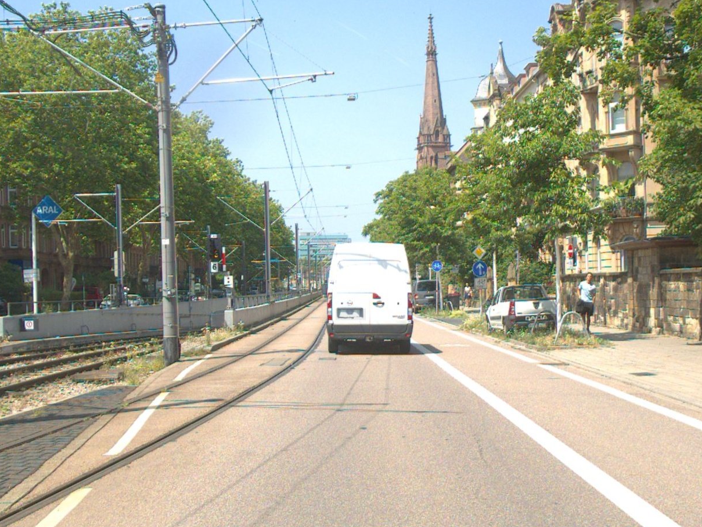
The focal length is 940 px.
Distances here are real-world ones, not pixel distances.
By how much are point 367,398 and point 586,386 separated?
3.80 m

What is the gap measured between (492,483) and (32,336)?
3121 centimetres

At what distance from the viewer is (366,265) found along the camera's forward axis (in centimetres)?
2135

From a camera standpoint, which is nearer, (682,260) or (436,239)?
(682,260)

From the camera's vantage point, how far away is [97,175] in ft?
203

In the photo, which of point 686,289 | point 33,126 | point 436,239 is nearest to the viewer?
point 686,289

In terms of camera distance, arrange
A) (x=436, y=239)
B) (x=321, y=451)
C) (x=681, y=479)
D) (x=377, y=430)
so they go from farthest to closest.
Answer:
(x=436, y=239)
(x=377, y=430)
(x=321, y=451)
(x=681, y=479)

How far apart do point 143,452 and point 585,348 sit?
15.5m

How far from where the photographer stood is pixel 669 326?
25623 mm

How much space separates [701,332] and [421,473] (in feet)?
57.5

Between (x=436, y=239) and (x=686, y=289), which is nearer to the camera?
(x=686, y=289)

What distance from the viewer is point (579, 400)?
13.0m

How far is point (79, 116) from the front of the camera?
206 feet

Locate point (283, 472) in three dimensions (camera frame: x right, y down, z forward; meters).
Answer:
(-0.56, 1.66, 7.81)

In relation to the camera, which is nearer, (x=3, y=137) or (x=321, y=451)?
(x=321, y=451)

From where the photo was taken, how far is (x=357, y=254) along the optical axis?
70.1ft

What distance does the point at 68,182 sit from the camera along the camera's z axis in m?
60.1

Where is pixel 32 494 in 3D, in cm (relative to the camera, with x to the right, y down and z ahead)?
(-237, 163, 700)

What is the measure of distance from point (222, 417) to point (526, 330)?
1775 centimetres

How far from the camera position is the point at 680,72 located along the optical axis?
23.2 metres

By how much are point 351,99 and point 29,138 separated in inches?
1012

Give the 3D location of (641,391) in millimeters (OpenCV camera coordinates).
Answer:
(4383, 1841, 14052)

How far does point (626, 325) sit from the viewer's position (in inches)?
1161
